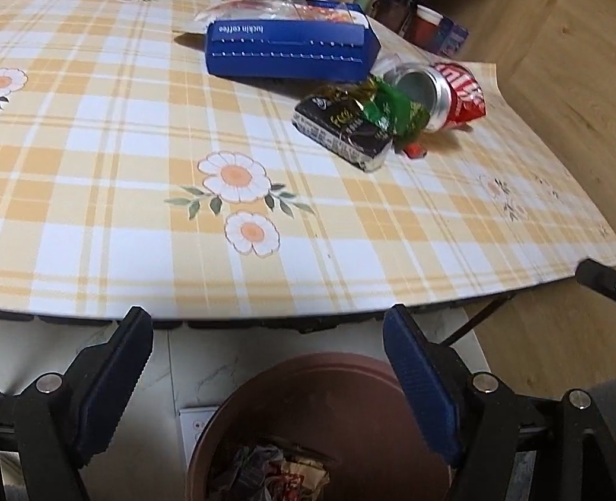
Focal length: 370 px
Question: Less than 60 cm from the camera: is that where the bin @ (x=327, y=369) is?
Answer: yep

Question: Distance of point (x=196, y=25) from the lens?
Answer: 26.2 cm

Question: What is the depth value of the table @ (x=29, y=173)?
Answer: 13.2 cm

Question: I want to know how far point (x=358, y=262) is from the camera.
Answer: 18.7 cm

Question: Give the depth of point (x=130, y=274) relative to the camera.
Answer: 12.9 cm

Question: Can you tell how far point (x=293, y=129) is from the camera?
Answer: 24.1 cm

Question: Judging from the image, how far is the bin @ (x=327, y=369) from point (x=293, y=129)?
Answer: 21.4 cm

